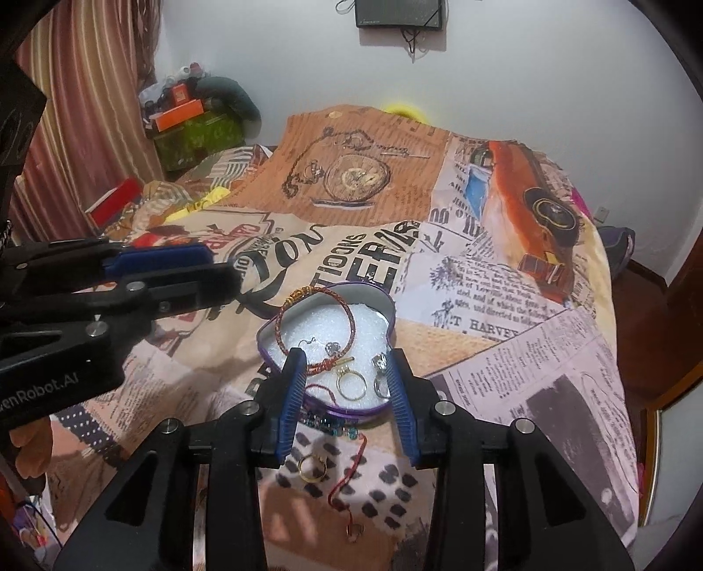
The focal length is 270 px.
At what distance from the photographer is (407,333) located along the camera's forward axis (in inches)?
8.37

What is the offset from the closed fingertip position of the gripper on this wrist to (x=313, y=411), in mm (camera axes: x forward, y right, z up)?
(41, -21, -45)

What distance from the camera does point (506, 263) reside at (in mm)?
358

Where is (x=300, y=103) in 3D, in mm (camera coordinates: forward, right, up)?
(1269, -239, 1064)

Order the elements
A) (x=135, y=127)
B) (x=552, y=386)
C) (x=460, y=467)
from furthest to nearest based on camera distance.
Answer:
1. (x=135, y=127)
2. (x=552, y=386)
3. (x=460, y=467)

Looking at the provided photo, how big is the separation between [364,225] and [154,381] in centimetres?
37.4

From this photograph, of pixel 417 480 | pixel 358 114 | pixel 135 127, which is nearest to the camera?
pixel 417 480

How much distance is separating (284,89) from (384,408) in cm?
166.3

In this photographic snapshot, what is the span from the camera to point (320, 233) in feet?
1.144

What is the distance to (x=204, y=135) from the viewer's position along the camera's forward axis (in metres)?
1.214

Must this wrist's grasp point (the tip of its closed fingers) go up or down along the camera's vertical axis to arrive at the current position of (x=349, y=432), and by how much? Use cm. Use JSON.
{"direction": "down", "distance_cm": 5.8}

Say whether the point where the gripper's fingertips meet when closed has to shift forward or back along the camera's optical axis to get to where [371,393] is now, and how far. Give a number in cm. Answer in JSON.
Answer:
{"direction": "forward", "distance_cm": 2.9}

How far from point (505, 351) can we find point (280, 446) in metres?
0.198

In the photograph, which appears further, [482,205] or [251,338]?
[482,205]

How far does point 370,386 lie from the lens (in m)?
0.165

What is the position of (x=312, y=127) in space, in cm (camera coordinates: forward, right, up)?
(55.9, -7.2, 38.8)

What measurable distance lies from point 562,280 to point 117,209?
143.3 cm

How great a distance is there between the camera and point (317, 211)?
0.470 metres

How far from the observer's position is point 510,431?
0.062 m

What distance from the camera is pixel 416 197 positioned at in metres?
0.434

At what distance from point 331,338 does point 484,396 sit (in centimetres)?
12.1

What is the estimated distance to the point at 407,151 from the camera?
51.5 centimetres

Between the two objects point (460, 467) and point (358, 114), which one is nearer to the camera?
point (460, 467)

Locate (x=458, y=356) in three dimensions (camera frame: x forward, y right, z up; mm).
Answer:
(194, 91, -51)

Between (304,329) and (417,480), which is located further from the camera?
(304,329)

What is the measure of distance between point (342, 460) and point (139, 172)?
195.1 centimetres

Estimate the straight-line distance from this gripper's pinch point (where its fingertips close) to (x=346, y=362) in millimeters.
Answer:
50
